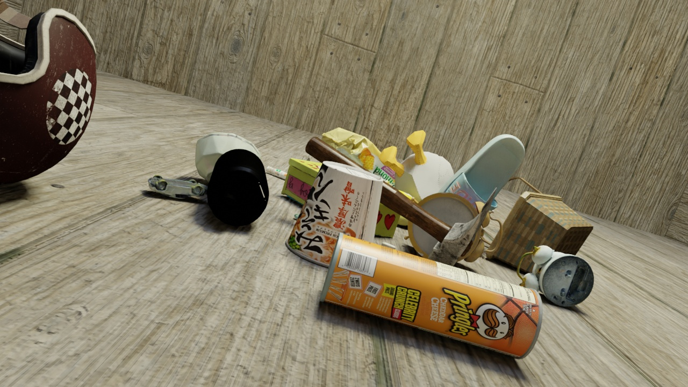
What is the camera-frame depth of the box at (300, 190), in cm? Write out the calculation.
Edge pixels: (286, 173), (398, 221)
Real span across the view ≈ 22.8 cm
Span in the image = √((398 − 286)² + (221 − 173)²) = 122 px
Focal length ≈ 490 px
Depth = focal length × real span ÷ span in the image = 490 × 22.8 ÷ 122 = 91.6 cm
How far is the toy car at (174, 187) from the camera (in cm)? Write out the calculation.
Edge pixels: (148, 184), (206, 191)
Real span across the view ≈ 8.8 cm
Span in the image = √((206 − 148)² + (191 − 184)²) = 58 px
Depth = focal length × real span ÷ span in the image = 490 × 8.8 ÷ 58 = 74.3 cm
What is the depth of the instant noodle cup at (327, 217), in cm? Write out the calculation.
Edge pixels: (362, 169), (318, 264)
Real span across the view ≈ 14.4 cm
Span in the image = √((362 − 318)² + (264 − 169)²) = 105 px
Depth = focal length × real span ÷ span in the image = 490 × 14.4 ÷ 105 = 67.2 cm
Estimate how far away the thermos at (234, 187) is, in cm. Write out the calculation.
Edge pixels: (237, 149), (237, 226)
Real span across the view ≈ 11.5 cm
Span in the image = 226 − 149 = 77 px
Depth = focal length × real span ÷ span in the image = 490 × 11.5 ÷ 77 = 73.2 cm
